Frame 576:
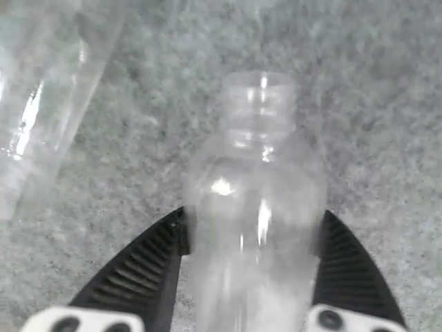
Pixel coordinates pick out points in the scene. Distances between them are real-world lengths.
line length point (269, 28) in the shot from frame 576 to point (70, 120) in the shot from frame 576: 9 cm
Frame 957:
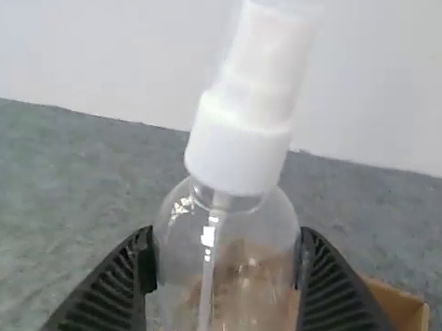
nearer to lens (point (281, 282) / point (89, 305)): point (89, 305)
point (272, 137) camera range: 10 cm
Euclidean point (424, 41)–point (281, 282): 39 cm
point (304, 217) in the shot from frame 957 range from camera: 44 cm
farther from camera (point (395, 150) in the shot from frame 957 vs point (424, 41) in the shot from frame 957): point (395, 150) in the shot from frame 957
